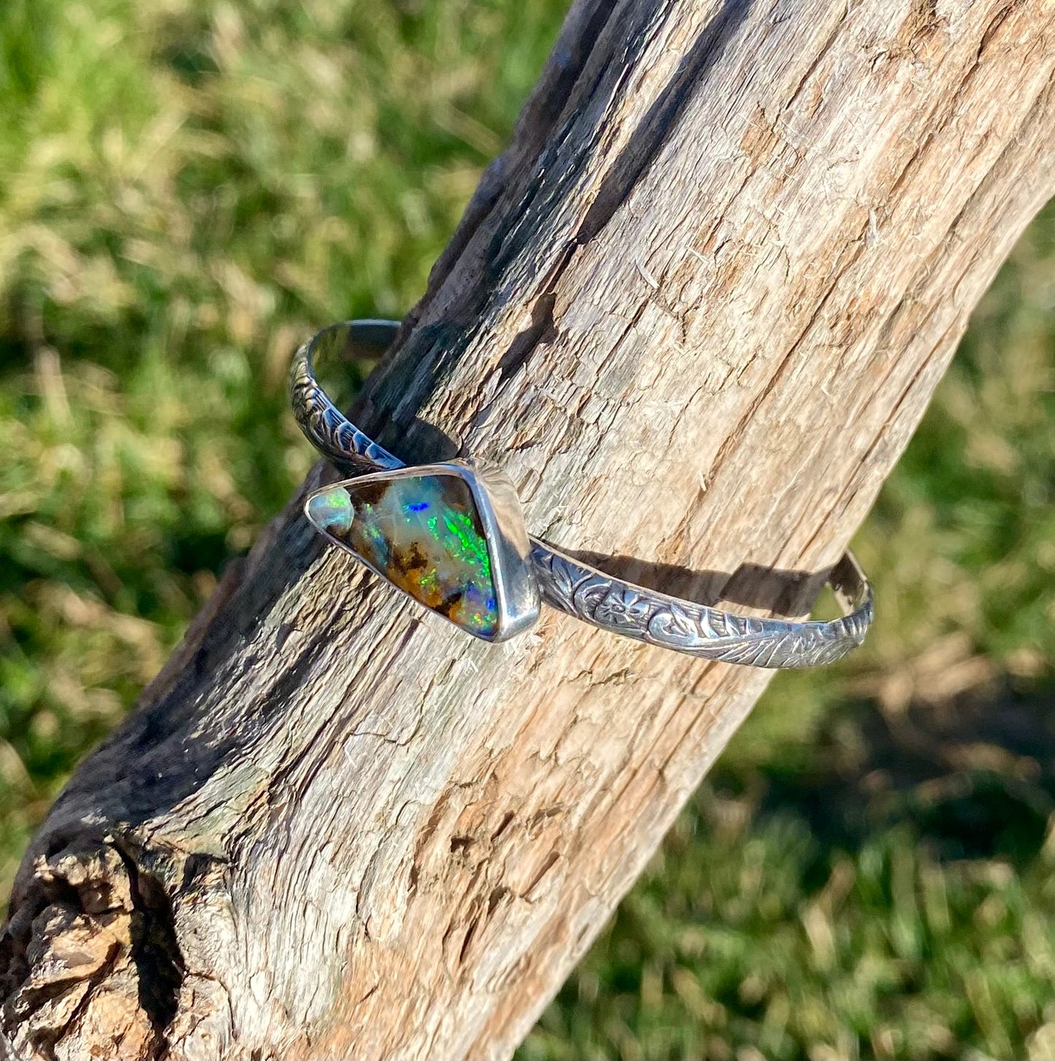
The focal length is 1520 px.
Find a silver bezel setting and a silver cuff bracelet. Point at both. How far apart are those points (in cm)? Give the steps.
Silver bezel setting: at (495, 536), depth ≈ 14.6 cm
Silver cuff bracelet: at (498, 554), depth ≈ 14.7 cm
Gap across the image ≈ 0.2 cm
Depth gap = 14.7 − 14.6 = 0.1 cm
Total distance = √(gap across the image² + depth gap²) = √(0.2² + 0.1²) = 0.2 cm
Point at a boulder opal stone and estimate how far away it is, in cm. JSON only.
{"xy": [416, 541], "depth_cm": 15.2}
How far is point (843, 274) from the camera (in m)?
0.152
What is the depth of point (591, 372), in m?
0.151
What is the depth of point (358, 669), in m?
0.156
